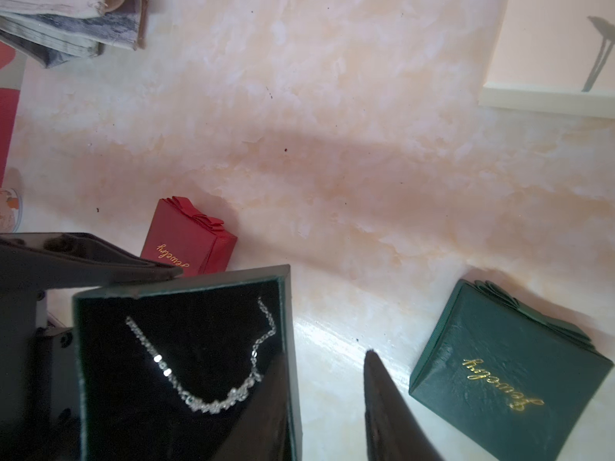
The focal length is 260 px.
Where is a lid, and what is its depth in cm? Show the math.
Pixel: (509, 374)
Edges: (466, 435), (541, 314)
Size in pixels = √((541 − 466)² + (435 − 314)²) = 142 px
Physical size ≈ 8.7 cm
Depth = focal length × physical size / size in pixels = 260 × 8.7 / 142 = 15.9 cm
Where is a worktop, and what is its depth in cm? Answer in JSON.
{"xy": [352, 158], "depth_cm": 22.7}
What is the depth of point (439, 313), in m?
0.197
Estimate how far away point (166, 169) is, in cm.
30.9
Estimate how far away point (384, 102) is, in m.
0.219
